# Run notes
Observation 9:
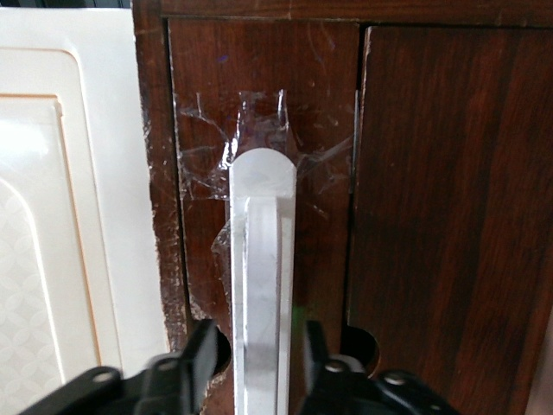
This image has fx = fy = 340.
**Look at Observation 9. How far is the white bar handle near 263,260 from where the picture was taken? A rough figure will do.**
Approx. 0.13 m.

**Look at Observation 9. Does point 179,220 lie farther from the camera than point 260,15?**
Yes.

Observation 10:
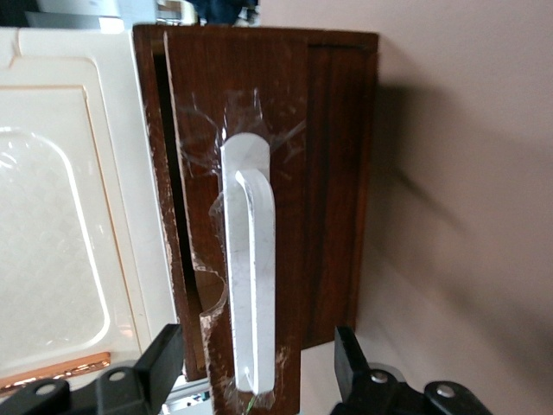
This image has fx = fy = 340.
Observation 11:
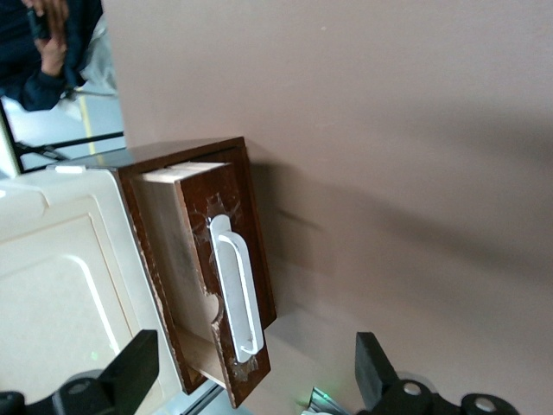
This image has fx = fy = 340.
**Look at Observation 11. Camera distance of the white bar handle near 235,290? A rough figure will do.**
Approx. 0.42 m.

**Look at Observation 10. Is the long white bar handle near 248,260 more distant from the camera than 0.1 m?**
Yes.

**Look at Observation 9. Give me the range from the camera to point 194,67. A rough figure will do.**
Approx. 0.14 m.

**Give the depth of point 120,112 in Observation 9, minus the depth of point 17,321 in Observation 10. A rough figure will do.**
-0.14 m.

